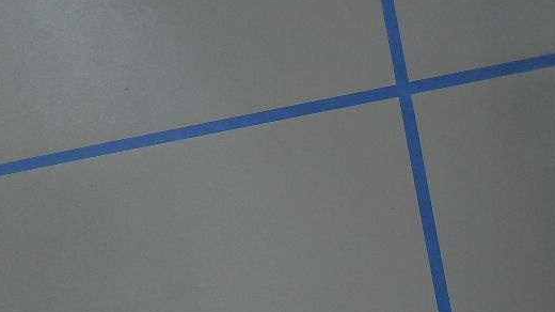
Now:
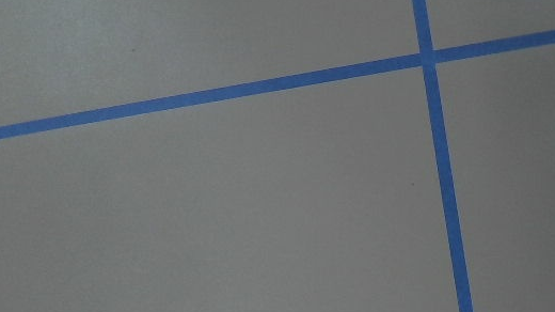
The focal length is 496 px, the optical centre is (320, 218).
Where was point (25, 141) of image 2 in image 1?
[25, 177]
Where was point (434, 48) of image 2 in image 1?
[410, 80]
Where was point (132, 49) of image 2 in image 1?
[125, 88]
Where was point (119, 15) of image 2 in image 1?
[112, 56]
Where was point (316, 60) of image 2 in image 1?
[299, 94]
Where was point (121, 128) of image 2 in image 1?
[115, 163]
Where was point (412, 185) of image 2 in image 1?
[393, 210]
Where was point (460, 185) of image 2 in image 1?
[438, 208]
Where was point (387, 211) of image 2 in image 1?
[370, 235]
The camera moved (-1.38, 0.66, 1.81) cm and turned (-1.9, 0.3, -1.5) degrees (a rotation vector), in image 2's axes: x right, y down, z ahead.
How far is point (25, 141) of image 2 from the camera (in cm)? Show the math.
Same point in image 1: (25, 177)
Lens distortion: small
Without the rotation = (25, 177) rotated by (1.9, -0.3, 1.5) degrees = (22, 152)
Disparity in y = 152 − 141 = 11 px
Pixels from centre = 152 − 218 = -66 px
Depth = (focal length × move down − pixels from centre × move ahead) / disparity = (496 × 0.66 − (-66) × 1.81) / 11 = (327.36 − (-119.46)) / 11 = 446.82 / 11 = 40.6 cm
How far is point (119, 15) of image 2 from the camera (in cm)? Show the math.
Same point in image 1: (112, 56)
Lens distortion: small
Without the rotation = (112, 56) rotated by (1.9, -0.3, 1.5) degrees = (111, 32)
Disparity in y = 32 − 15 = 17 px
Pixels from centre = 32 − 218 = -186 px
Depth = (focal length × move down − pixels from centre × move ahead) / disparity = (496 × 0.66 − (-186) × 1.81) / 17 = (327.36 − (-336.66)) / 17 = 664.02 / 17 = 39.1 cm
